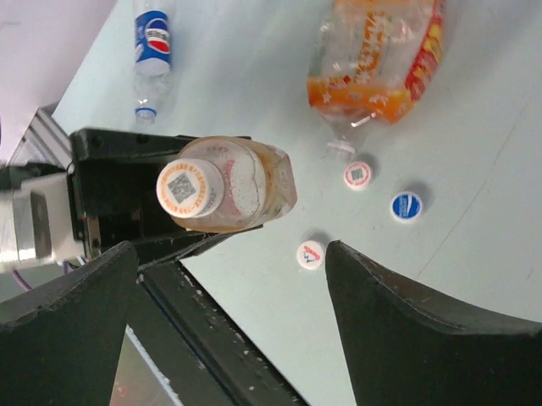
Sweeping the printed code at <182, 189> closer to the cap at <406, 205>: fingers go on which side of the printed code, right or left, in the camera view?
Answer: left
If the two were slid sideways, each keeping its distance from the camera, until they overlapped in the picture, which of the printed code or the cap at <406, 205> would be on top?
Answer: the printed code
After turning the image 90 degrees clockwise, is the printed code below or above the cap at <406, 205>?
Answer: above
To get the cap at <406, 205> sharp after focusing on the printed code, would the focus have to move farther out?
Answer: yes
